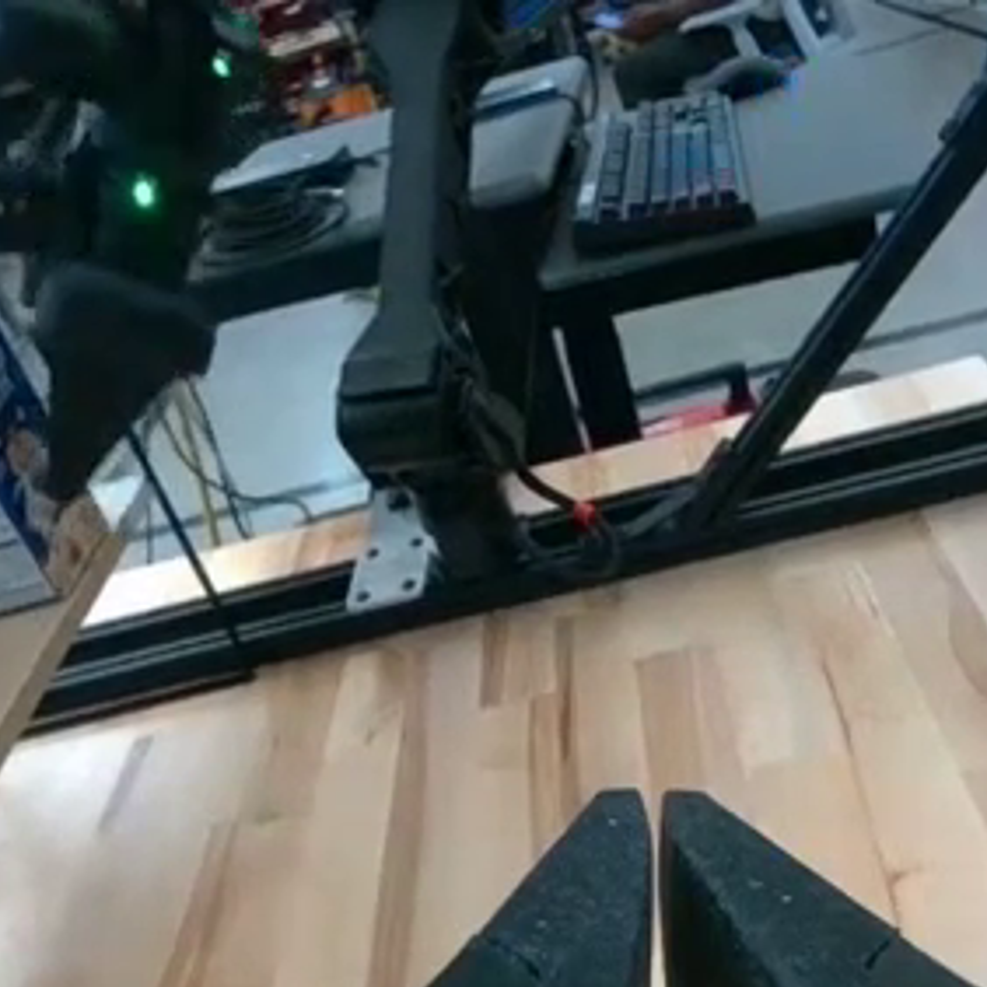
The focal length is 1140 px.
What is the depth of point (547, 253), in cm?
105.0
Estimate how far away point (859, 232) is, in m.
0.97
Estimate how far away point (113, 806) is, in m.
0.64
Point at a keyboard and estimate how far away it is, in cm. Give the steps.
Position in the image: (666, 173)
Edge pixels: (582, 186), (740, 156)
Span in the image = sqrt((740 - 582)^2 + (186 - 156)^2) = 161 px
Actual span: about 15.1 cm
Depth = focal length * actual span / span in the image = 1140 * 15.1 / 161 = 106.9 cm
